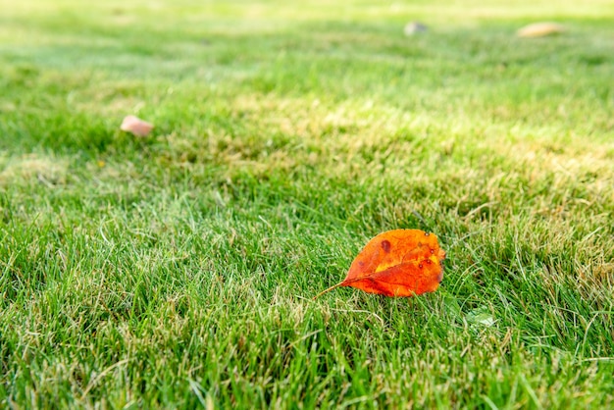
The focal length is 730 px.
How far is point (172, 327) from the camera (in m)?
0.45
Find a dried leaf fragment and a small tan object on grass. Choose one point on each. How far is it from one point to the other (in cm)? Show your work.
Dried leaf fragment: at (397, 265), depth ≈ 47.0 cm
Small tan object on grass: at (539, 29), depth ≈ 124.7 cm
Difference across the image ≈ 47.9 cm
Depth difference = 124.7 - 47.0 = 77.7 cm
Distance = √(difference across the image² + depth difference²) = √(47.9² + 77.7²) = 91.3 cm
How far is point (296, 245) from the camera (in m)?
0.51
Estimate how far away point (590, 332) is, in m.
0.46
